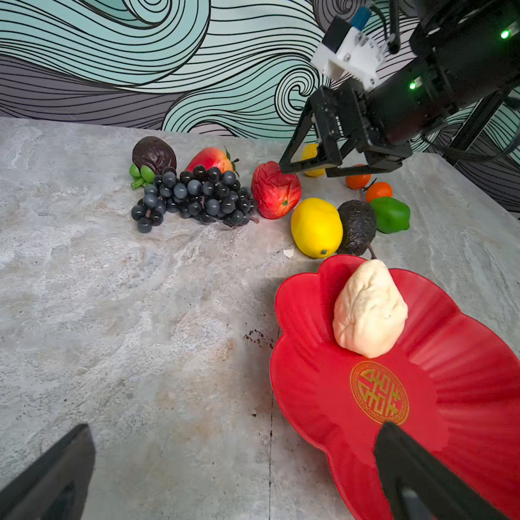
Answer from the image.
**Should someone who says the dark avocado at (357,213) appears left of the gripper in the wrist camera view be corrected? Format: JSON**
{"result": "yes"}

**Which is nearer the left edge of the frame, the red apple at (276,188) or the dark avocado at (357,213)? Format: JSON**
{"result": "the red apple"}

